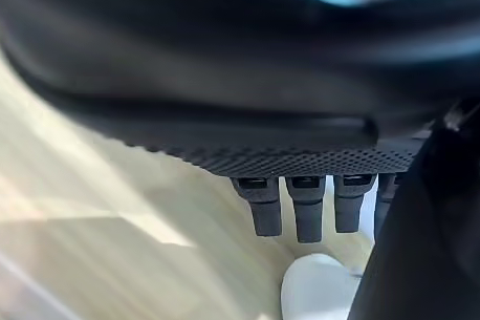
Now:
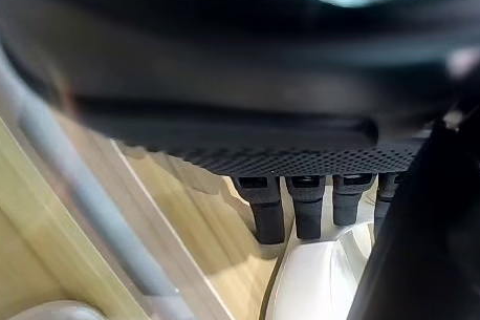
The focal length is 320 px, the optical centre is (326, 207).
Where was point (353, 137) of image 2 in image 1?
on the gripper
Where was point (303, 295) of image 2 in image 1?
out of view
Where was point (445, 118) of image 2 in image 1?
on the gripper
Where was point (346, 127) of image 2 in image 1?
on the gripper
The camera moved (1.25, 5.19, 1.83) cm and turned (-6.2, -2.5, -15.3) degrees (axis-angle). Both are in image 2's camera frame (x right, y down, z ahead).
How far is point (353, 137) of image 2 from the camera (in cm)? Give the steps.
Same point in image 1: it moves with the camera, so can't triangulate
Depth: about 6.6 cm
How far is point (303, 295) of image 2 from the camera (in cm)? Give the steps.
Same point in image 1: out of view, so can't triangulate
Depth: about 14.9 cm
